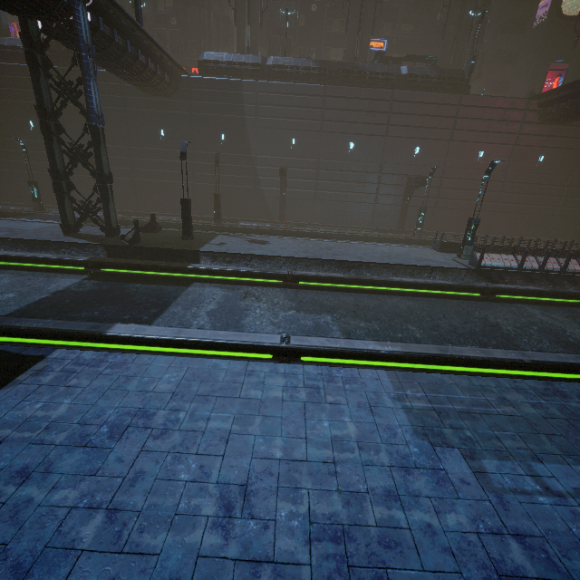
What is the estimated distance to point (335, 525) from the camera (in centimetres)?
357

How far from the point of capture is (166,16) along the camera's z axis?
31734mm

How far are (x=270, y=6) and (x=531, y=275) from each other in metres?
36.9

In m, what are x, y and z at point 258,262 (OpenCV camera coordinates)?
(-1.72, -1.52, 15.95)

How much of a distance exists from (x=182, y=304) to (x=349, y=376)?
26.2 feet

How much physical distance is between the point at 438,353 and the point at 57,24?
71.2ft

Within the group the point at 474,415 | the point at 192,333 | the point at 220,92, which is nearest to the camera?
the point at 474,415

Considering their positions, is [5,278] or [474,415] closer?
[474,415]

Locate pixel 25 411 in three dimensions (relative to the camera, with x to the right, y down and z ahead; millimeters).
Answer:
(-4455, 2056, 4891)

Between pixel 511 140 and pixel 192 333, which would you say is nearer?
pixel 192 333

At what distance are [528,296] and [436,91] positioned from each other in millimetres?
21317

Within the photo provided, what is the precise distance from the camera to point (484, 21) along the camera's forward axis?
3142 cm

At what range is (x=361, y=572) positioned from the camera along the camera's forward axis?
3.15m

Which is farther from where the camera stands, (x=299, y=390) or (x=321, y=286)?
(x=321, y=286)

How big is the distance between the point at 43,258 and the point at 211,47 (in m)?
33.6

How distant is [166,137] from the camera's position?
27.3m

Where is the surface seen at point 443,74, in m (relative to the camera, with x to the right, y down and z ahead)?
(13.56, -19.00, 25.59)

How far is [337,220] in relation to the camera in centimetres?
2972

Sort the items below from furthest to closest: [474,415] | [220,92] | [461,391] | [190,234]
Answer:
[220,92] → [190,234] → [461,391] → [474,415]

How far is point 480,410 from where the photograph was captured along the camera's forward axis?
222 inches

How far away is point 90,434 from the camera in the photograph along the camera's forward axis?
15.0 feet

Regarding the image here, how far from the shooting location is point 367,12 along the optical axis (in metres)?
27.0

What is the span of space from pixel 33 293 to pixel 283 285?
10.5m
